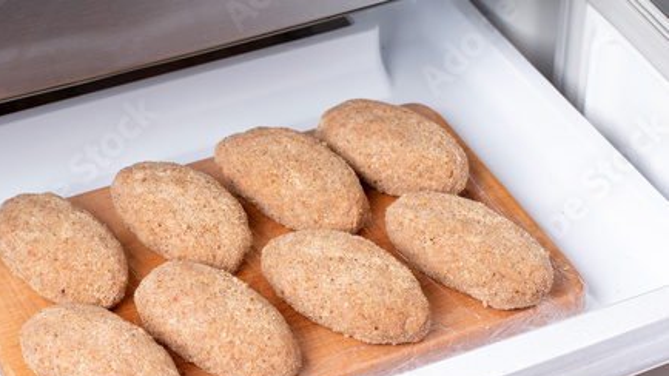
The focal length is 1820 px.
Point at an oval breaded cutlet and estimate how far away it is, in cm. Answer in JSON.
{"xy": [347, 285], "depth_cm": 92.5}
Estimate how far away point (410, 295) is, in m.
0.925
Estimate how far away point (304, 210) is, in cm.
97.8
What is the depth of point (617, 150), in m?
1.032
